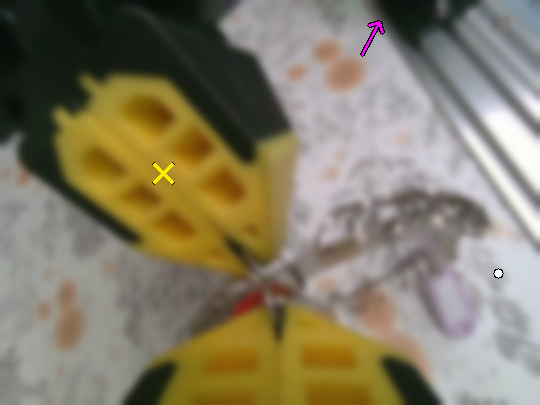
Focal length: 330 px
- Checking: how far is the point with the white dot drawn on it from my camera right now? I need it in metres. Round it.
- around 0.22m
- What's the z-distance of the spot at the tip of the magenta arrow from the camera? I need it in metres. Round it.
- around 0.33m
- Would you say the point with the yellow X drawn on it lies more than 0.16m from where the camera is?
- no
